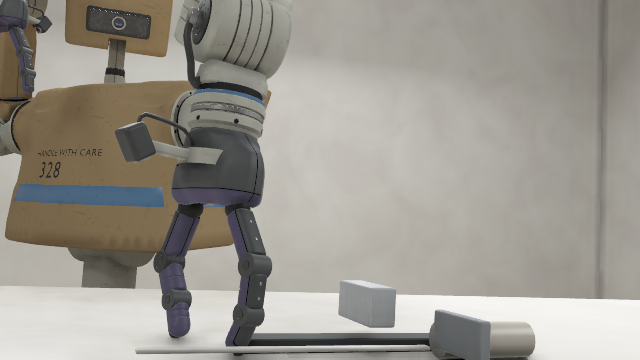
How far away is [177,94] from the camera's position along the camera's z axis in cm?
103.3

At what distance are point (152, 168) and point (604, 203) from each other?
11.145 feet

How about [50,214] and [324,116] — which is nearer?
[50,214]

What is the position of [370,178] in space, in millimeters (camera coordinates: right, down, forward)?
(273, -8, 3214)

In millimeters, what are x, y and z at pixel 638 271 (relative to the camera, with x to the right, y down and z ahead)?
(1839, 528, 3436)

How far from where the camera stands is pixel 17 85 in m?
1.187

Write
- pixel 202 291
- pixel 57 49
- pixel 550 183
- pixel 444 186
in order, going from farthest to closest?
pixel 550 183 > pixel 444 186 > pixel 57 49 > pixel 202 291

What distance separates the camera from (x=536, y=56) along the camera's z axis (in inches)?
143.67

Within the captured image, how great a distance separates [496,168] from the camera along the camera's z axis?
3.495m

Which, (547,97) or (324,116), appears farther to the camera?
(547,97)

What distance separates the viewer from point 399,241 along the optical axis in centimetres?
324.8

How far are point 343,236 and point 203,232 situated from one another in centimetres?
211.8

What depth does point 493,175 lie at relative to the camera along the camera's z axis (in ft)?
11.432

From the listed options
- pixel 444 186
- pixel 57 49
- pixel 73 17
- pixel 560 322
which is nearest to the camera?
pixel 560 322

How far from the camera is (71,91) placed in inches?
43.64

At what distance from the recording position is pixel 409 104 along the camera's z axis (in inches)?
130.94

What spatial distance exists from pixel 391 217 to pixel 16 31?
2.532 meters

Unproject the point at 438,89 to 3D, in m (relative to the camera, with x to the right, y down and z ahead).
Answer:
(0.676, -0.517, 3.396)

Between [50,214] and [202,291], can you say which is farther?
[50,214]

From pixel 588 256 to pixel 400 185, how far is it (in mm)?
1360

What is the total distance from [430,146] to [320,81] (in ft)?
2.402

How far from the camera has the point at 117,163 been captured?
3.386 feet

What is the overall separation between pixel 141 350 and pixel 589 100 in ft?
12.837
